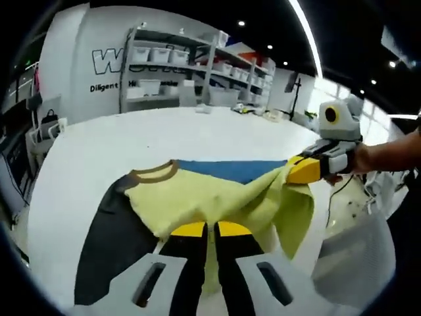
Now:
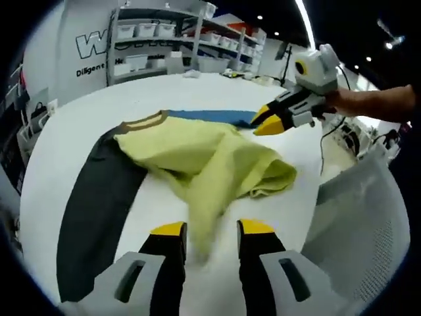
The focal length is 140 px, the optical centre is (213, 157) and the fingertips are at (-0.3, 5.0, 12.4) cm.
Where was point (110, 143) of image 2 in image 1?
[121, 195]
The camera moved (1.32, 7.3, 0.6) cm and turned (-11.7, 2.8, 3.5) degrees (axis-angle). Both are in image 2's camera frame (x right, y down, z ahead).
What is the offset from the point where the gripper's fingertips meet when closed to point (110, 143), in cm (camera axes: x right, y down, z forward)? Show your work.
In image 1: (121, 195)
Lens distortion: too large to triangulate
Depth ≈ 23.9 cm
Right of the camera ≈ -21.8 cm
Down from the camera ≈ -3.0 cm
Offset = (right, down, depth) − fingertips = (-21.8, -3.0, 23.9) − (-0.3, 5.0, 12.4) = (-21.5, -8.0, 11.5) cm
Between the fingers? no
